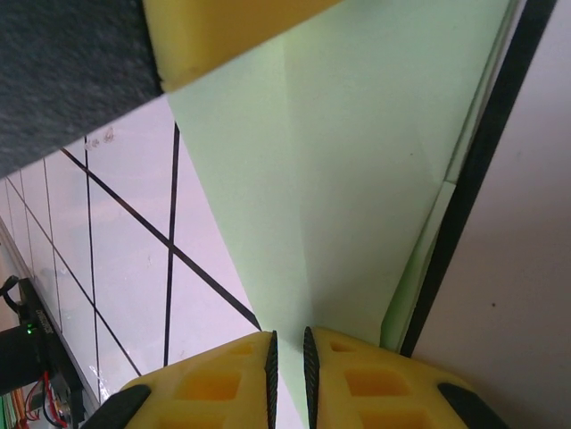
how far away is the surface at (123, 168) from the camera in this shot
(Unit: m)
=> Roughly 0.17 m.
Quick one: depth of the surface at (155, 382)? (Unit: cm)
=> Its depth is about 7 cm.
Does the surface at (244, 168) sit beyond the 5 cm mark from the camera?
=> Yes.
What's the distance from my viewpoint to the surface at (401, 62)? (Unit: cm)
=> Maybe 6 cm.
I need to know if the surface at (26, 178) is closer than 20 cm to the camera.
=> No.
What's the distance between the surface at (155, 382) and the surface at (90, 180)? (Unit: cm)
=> ~18 cm
